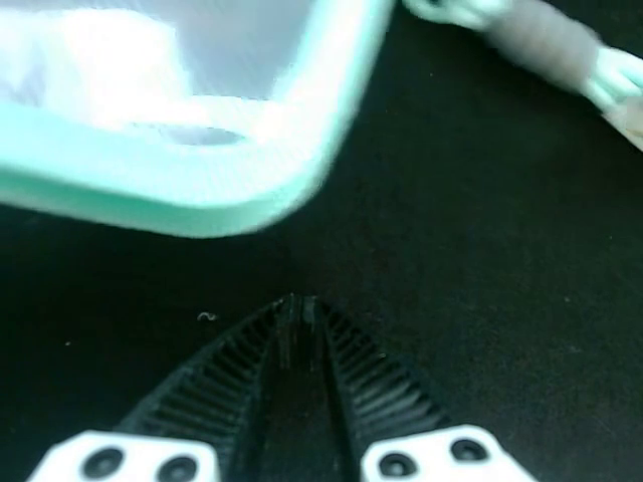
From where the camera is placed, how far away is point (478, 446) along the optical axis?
3.03 inches

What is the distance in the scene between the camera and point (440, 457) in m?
0.073

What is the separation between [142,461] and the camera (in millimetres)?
71

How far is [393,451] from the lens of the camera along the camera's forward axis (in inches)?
2.92

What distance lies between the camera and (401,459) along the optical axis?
7.4 centimetres

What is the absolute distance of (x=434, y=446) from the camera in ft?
0.248

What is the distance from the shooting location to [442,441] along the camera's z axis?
77 millimetres
